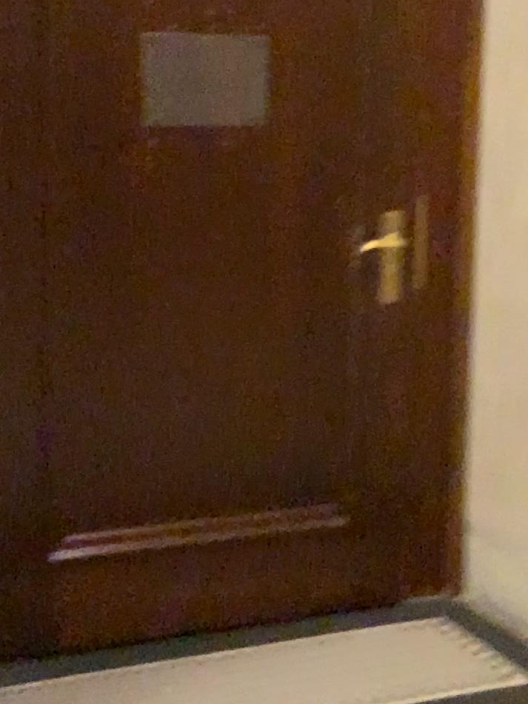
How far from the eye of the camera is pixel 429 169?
3093mm

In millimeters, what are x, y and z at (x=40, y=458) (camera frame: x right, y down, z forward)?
(-536, 253, 2923)

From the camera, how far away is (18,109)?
270cm

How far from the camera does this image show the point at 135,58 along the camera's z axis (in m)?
2.75

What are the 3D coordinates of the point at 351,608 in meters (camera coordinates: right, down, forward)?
(0.24, 0.69, 3.29)

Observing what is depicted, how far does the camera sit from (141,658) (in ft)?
10.0

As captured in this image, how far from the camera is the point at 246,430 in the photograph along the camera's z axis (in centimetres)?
308

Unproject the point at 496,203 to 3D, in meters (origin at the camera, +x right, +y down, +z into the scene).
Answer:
(0.60, -0.39, 3.06)

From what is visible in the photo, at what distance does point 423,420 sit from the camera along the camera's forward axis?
3.26 meters

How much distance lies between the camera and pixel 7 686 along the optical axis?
2.92 meters

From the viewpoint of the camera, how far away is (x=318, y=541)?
3226 mm

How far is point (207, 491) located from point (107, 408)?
0.35 metres

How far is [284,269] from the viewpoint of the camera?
3006 millimetres
